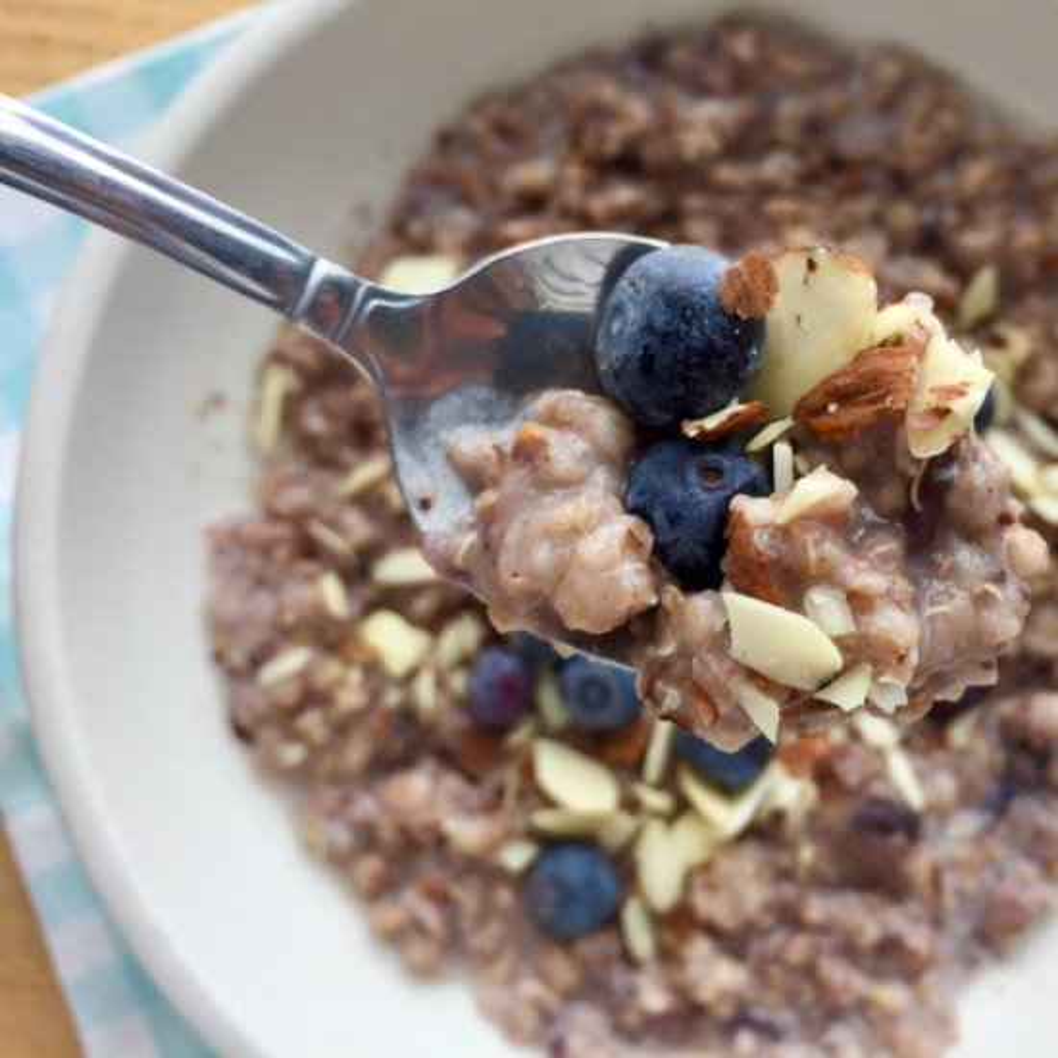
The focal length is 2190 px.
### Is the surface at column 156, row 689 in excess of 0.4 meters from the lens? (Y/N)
N

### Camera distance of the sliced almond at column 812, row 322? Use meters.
The sliced almond at column 812, row 322 sits about 0.17 meters away.

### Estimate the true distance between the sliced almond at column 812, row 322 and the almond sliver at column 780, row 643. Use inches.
About 1 inch.

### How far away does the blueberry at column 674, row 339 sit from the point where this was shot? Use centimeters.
It's roughly 17 centimeters from the lens.

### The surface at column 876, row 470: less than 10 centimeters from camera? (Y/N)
N

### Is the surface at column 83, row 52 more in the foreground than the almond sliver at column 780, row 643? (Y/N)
N

